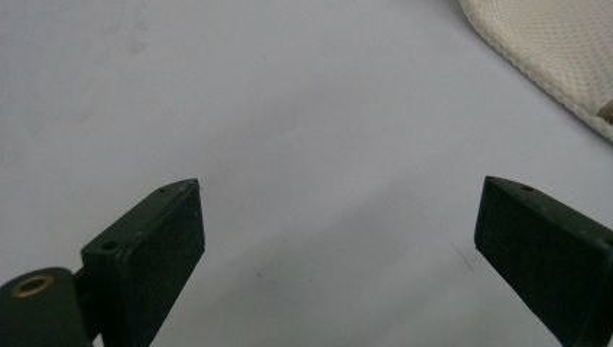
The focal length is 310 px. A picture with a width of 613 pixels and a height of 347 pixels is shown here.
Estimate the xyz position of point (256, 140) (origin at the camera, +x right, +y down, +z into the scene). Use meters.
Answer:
(-0.025, -0.017, 0.160)

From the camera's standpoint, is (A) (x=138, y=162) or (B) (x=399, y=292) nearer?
(B) (x=399, y=292)

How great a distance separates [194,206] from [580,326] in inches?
3.62

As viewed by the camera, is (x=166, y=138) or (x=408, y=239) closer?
(x=408, y=239)

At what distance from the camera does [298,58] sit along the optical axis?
0.602 ft

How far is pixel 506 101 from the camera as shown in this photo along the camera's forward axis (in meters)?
0.159

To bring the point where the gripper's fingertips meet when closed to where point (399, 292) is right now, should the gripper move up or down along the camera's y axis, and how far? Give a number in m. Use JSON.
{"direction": "down", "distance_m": 0.039}

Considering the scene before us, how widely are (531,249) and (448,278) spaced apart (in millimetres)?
56

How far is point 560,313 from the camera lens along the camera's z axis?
0.067m

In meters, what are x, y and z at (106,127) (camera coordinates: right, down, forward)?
(-0.111, -0.025, 0.172)

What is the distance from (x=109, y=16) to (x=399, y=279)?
0.820 ft

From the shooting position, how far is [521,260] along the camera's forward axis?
76 millimetres

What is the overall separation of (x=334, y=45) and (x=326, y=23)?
0.067ft

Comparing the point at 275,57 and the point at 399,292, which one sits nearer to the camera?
the point at 399,292

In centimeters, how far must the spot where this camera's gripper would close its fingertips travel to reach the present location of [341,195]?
3.0

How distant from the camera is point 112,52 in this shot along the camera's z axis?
0.200 meters

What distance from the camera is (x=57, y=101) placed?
7.25 inches

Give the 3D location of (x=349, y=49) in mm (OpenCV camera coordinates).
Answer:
(25, -73, 184)

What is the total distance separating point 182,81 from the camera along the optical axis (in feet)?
0.601

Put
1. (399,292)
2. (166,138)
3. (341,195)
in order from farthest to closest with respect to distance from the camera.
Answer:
1. (166,138)
2. (341,195)
3. (399,292)

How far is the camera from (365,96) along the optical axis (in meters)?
0.167

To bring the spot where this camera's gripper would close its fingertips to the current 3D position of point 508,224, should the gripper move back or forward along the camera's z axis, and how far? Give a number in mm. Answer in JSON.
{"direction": "back", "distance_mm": 34}

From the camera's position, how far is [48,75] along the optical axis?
0.195m

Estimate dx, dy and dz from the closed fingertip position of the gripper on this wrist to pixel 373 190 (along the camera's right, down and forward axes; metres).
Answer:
(0.021, 0.000, 0.029)

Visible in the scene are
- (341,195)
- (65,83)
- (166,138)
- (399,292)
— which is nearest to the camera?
(399,292)

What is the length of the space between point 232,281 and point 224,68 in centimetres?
12.1

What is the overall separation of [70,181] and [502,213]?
0.188 m
